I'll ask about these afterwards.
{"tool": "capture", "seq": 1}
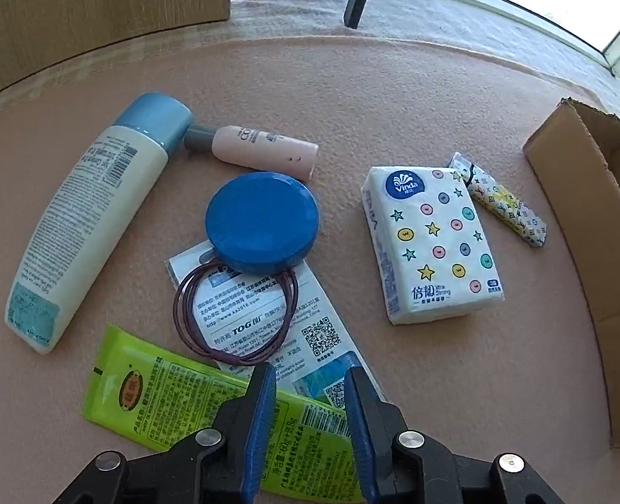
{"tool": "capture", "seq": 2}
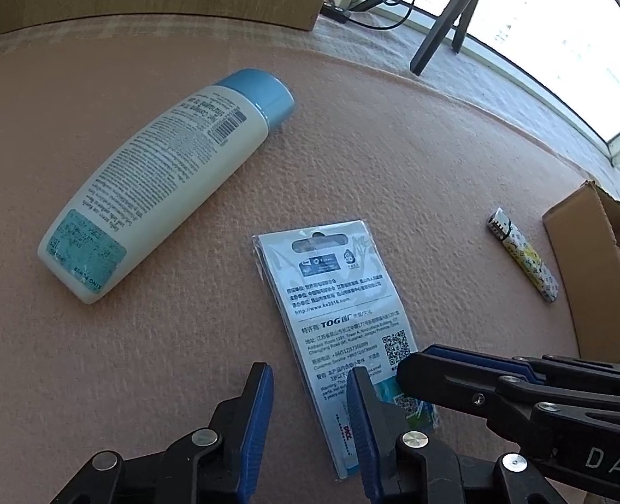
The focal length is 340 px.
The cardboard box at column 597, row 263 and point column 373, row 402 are 242 mm apart.
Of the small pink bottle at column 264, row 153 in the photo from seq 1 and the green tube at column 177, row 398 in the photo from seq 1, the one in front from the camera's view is the green tube.
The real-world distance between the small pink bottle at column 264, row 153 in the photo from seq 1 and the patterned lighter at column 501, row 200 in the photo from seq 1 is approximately 146 mm.
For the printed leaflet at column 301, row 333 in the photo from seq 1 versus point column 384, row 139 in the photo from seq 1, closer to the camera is the printed leaflet at column 301, row 333 in the photo from seq 1.
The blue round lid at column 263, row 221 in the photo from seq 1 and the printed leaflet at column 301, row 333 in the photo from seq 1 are 52 mm apart.
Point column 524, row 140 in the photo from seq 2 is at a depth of 342 mm.
